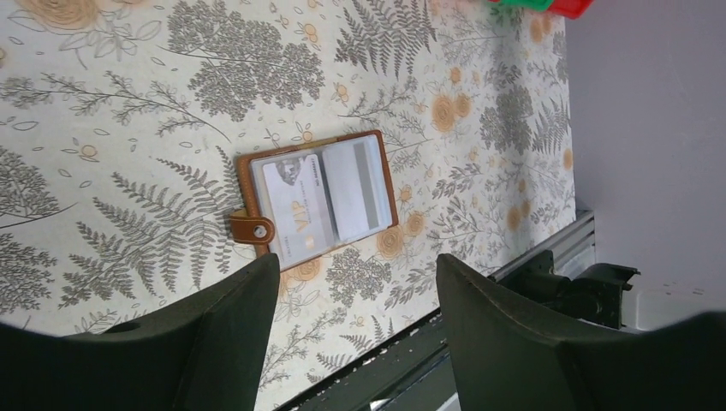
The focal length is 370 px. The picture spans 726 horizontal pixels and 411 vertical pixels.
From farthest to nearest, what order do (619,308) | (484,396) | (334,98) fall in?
(619,308)
(334,98)
(484,396)

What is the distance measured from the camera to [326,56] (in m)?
0.342

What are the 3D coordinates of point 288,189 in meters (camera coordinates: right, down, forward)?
(-0.064, -0.017, 0.313)

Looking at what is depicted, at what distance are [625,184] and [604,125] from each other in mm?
122

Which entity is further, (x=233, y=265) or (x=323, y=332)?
(x=323, y=332)

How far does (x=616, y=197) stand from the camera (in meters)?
0.727

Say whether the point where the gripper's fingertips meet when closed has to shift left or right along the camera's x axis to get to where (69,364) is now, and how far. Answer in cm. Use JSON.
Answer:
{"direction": "left", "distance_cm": 3.5}

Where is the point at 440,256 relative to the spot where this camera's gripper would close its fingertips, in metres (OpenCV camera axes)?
(0.033, 0.001, 0.002)

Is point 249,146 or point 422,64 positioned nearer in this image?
point 249,146

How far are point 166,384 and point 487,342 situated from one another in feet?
0.233

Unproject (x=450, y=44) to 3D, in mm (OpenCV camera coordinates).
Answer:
(107, -205, 455)

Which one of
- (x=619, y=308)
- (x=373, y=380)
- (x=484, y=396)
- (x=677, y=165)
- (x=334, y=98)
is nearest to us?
(x=484, y=396)

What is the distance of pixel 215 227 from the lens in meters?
0.286

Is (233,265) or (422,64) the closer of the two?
(233,265)

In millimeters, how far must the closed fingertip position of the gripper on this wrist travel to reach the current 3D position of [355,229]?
209

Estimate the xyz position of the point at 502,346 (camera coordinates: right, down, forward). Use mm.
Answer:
(31, 31, 82)

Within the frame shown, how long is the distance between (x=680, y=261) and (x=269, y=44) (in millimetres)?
797

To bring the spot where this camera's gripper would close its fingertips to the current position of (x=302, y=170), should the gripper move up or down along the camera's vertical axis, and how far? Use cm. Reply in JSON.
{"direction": "up", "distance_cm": 5.2}

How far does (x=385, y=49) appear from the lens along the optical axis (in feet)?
1.272

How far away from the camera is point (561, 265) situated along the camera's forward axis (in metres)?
0.685

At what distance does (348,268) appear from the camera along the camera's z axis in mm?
370

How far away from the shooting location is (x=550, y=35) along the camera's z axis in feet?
2.032

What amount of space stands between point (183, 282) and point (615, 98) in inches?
30.38

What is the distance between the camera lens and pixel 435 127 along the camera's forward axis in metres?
0.443

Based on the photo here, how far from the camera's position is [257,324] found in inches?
4.61

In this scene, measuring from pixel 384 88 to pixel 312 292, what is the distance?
8.74 inches

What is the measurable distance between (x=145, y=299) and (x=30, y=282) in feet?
0.209
